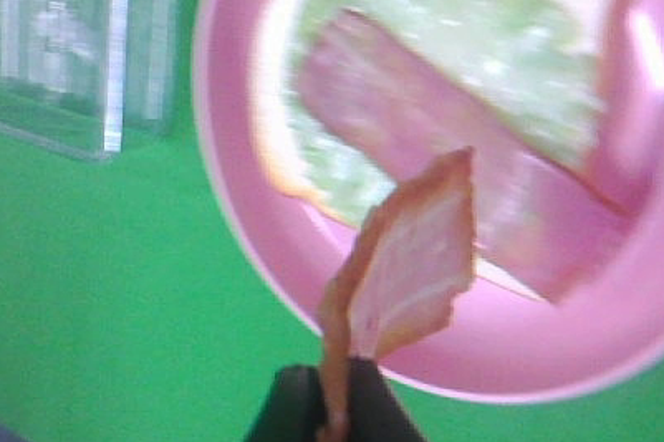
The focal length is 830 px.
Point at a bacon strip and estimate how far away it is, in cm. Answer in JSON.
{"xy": [548, 230], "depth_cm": 27.6}
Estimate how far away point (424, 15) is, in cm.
28.8
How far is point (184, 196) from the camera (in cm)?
39.5
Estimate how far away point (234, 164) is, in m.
0.34
